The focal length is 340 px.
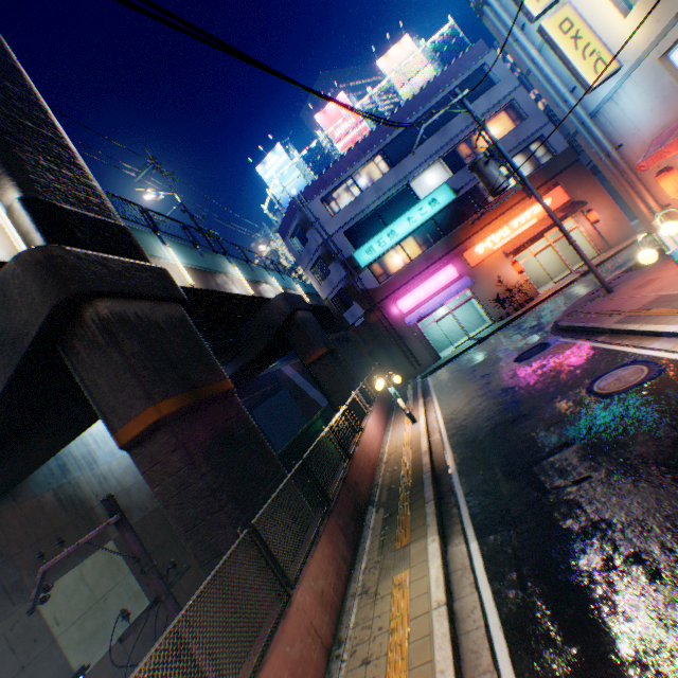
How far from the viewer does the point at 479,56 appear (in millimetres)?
21969

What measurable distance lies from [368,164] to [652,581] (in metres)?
25.8

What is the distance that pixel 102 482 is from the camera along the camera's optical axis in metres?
14.9

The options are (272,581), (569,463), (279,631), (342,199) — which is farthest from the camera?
(342,199)

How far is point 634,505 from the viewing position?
4.45 metres

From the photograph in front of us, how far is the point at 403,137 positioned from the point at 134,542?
2653 centimetres

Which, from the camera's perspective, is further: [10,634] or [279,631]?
[10,634]

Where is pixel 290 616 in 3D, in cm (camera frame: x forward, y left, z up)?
(486, 69, -397)

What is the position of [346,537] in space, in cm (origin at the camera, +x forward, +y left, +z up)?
(732, -17, -429)

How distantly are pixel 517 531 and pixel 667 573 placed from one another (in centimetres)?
199

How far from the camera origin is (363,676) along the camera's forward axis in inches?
173

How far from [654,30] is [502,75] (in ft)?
53.3

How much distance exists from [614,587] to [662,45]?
12.3 metres

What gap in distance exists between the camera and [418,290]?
77.8 feet

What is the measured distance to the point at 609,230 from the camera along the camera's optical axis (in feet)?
68.8

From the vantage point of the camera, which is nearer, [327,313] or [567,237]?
[567,237]

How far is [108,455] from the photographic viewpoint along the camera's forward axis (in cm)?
1590

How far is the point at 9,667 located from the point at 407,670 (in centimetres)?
1302

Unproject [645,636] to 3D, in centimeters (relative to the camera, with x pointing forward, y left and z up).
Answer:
(317, -287, -278)

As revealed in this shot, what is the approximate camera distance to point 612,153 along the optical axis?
38.0 ft

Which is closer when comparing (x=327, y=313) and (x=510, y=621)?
(x=510, y=621)

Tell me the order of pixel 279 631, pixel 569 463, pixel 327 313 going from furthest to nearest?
pixel 327 313 > pixel 569 463 > pixel 279 631

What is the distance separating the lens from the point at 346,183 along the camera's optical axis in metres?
24.9
